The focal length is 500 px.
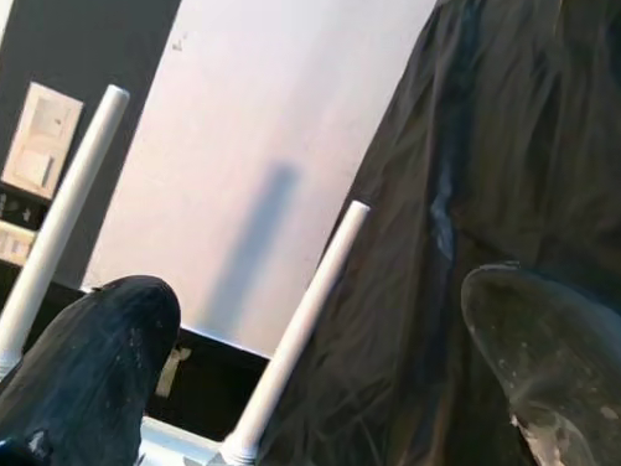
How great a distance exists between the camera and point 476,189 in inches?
15.04

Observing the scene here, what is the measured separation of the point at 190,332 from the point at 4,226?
1.206 feet

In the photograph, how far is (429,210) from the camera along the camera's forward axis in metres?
0.443

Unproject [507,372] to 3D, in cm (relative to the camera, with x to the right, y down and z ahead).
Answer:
(3.5, 2.5, 9.0)

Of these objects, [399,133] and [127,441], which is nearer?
[127,441]

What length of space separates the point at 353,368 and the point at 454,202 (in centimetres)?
18.2

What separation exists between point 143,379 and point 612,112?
270mm

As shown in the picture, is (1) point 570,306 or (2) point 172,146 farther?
(2) point 172,146

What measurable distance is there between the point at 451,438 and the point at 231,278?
58.3 cm

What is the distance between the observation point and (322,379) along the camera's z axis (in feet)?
1.778

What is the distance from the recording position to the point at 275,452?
0.567 meters

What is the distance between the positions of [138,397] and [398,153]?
0.559 metres

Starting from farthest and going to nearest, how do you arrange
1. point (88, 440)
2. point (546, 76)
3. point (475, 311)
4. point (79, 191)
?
point (79, 191)
point (546, 76)
point (475, 311)
point (88, 440)

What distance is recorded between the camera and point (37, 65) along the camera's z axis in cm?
77.8

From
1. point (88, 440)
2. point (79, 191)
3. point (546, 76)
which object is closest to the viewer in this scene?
point (88, 440)

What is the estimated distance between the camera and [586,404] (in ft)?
0.228

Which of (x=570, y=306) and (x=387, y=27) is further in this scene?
(x=387, y=27)

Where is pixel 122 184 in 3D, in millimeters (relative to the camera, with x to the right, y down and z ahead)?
(-306, -79, 797)

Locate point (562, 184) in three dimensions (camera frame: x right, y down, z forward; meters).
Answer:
(0.136, -0.026, 0.280)

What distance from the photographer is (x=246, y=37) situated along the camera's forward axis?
764mm

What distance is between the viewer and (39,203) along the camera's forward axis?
2.685ft

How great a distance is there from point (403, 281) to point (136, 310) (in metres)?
0.380

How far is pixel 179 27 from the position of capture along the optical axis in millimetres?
763
